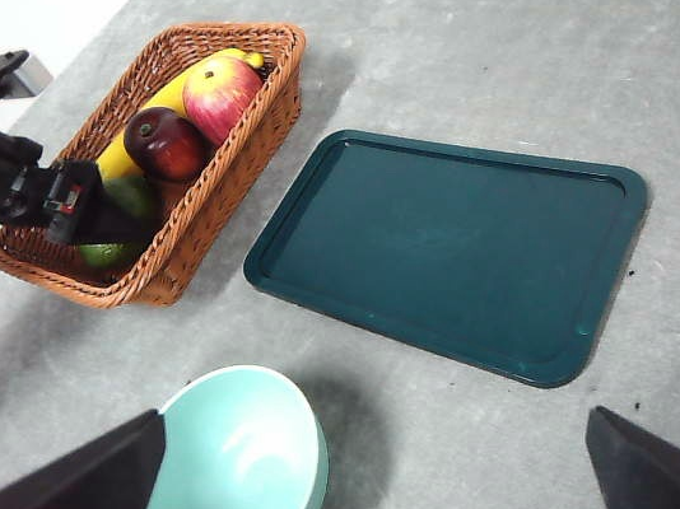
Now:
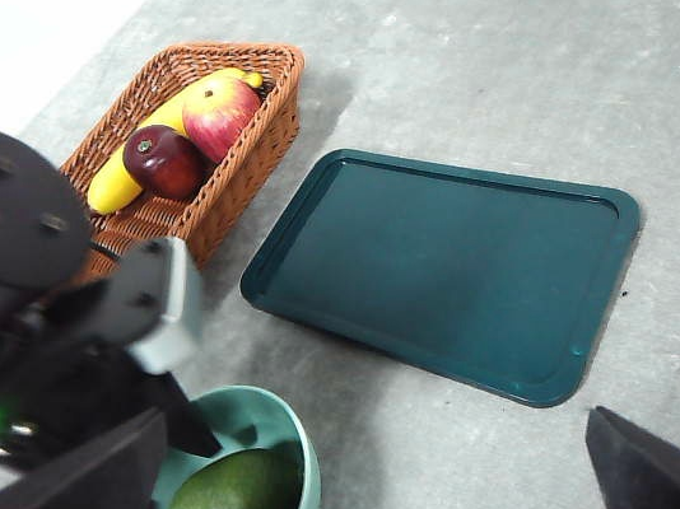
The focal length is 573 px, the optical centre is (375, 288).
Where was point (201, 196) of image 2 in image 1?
[203, 179]
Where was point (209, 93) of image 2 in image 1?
[210, 74]
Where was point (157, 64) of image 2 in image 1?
[157, 45]
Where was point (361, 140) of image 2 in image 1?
[363, 121]
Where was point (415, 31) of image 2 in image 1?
[418, 8]
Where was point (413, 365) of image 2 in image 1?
[417, 347]
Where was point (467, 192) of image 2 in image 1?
[472, 172]
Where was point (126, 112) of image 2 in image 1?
[127, 95]
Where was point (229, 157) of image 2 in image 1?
[231, 138]
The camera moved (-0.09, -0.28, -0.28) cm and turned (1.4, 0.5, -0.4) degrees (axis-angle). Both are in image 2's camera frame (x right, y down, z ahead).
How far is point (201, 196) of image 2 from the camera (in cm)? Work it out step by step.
Match in image 1: (203, 179)
Lens distortion: small
With the camera's turn undone = (203, 179) rotated by (-1.4, -0.5, 0.4) degrees = (199, 192)
Disparity in y = 192 - 196 = -4 px, too small to triangulate
Estimated depth: about 43.9 cm
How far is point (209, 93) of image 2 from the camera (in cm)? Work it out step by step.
Match in image 1: (210, 74)
Lens distortion: small
With the camera's turn undone = (210, 74) rotated by (-1.4, -0.5, 0.4) degrees = (207, 88)
Disparity in y = 88 - 93 = -5 px, too small to triangulate
Estimated depth: about 48.9 cm
